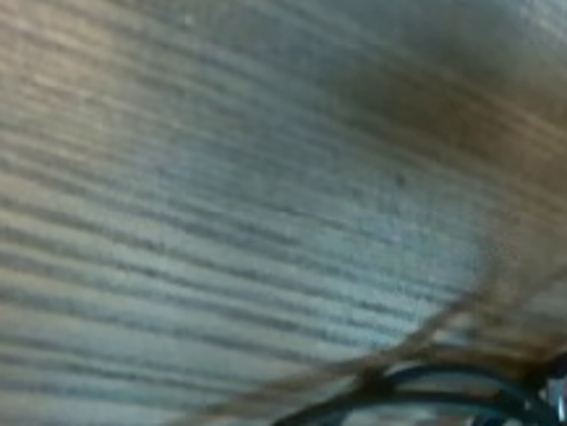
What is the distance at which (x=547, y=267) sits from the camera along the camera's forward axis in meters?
0.189

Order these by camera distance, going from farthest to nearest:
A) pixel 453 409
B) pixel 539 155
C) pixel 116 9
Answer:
pixel 453 409 → pixel 539 155 → pixel 116 9

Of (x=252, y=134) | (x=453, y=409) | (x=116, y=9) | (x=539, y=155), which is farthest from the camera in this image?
(x=453, y=409)

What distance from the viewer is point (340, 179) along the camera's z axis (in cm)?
15.1

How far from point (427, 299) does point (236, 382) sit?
44mm

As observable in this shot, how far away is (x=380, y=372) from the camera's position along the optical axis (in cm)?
19.1

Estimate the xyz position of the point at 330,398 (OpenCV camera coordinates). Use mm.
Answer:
(11, 41, 191)

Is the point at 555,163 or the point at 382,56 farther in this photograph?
the point at 555,163

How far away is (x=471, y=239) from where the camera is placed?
0.569 feet

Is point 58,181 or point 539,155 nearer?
point 58,181

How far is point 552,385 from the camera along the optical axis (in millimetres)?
216

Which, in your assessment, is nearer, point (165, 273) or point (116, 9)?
point (116, 9)

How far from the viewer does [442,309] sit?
185 millimetres

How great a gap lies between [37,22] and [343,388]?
10.9cm

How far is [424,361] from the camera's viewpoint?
19.5 cm

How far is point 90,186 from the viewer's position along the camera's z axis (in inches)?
5.30

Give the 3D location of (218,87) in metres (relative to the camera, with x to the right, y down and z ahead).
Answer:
(-0.010, -0.019, 0.131)

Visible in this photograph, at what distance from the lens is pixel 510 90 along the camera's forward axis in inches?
5.95

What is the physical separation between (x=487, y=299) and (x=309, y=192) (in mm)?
60

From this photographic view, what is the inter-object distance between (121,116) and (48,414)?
0.214ft

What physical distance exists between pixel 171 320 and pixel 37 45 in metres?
0.061

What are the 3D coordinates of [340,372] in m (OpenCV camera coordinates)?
(0.013, 0.035, 0.186)
